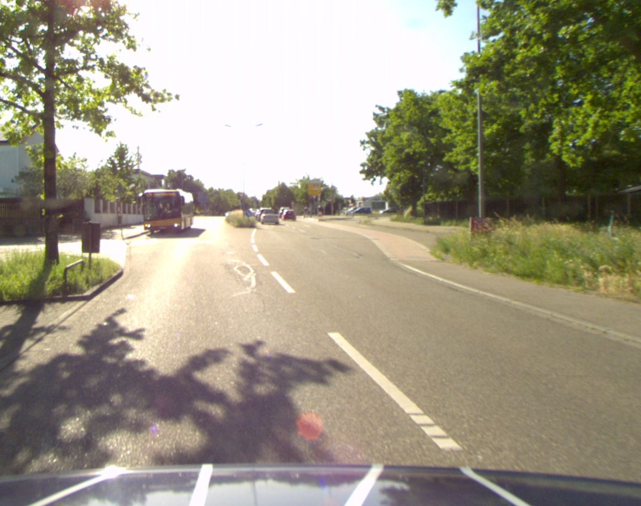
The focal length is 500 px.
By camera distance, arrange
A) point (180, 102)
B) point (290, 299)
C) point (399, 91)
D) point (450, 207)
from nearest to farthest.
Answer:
point (290, 299), point (180, 102), point (450, 207), point (399, 91)

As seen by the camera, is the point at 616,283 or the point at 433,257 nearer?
the point at 616,283

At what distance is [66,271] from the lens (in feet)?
29.0

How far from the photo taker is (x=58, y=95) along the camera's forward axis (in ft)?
29.4

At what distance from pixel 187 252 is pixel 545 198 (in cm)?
2687

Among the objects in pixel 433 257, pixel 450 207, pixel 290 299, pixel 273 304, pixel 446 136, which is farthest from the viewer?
pixel 450 207

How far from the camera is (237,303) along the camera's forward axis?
9087 mm

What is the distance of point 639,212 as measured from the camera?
90.3ft

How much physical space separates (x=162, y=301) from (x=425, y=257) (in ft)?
43.0

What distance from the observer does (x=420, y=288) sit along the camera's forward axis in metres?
11.7

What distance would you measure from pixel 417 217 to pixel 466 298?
143 feet

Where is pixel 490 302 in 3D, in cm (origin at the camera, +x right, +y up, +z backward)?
(291, -85, -1025)

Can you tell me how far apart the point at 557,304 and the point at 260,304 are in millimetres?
5235

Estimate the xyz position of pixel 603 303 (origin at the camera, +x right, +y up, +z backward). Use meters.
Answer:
(4.63, -0.80, -10.08)

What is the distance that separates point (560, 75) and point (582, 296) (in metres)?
4.40

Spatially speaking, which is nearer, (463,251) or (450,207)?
(463,251)

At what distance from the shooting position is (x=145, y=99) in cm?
1104

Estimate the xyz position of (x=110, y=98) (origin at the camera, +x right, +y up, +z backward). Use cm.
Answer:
(-522, 382, -1141)

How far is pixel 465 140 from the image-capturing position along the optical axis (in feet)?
103

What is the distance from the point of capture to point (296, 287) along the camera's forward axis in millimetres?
11086

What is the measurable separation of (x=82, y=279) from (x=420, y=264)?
36.6ft

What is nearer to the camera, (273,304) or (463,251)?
(273,304)

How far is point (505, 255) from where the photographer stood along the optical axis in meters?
14.6
